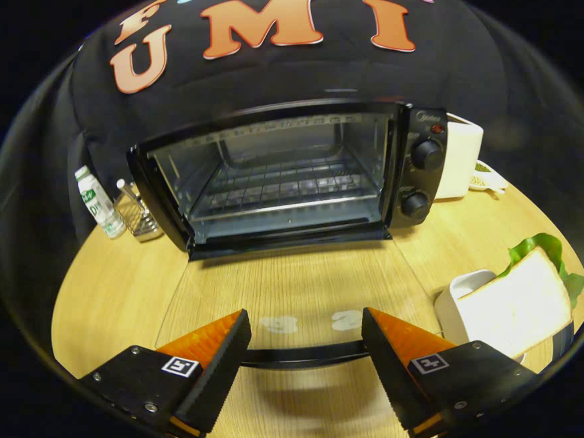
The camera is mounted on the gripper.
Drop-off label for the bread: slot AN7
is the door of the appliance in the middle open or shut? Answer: Open, folded down
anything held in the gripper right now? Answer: No, the fingers are apart and nothing is gripped between them.
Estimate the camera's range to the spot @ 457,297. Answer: 16.0 centimeters
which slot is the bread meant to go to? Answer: The bread goes to slot AN7.
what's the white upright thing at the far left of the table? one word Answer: Bottle
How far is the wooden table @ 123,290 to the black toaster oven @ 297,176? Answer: 35.6 centimeters
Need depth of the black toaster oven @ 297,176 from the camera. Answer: 35.2 centimeters
